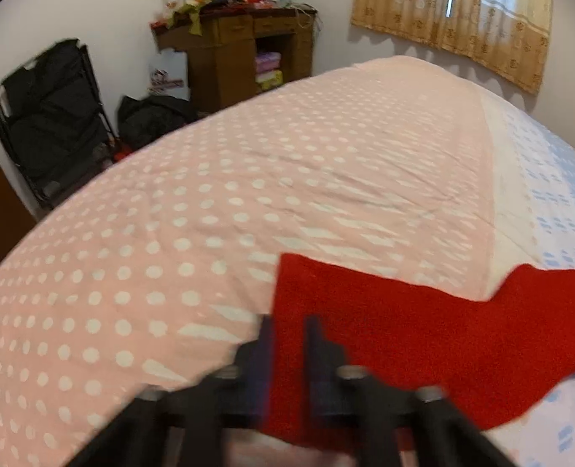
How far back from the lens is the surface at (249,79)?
Somewhere near 55.3 inches.
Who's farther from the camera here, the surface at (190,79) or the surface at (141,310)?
The surface at (190,79) is further.
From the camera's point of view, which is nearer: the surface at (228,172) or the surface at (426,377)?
The surface at (426,377).
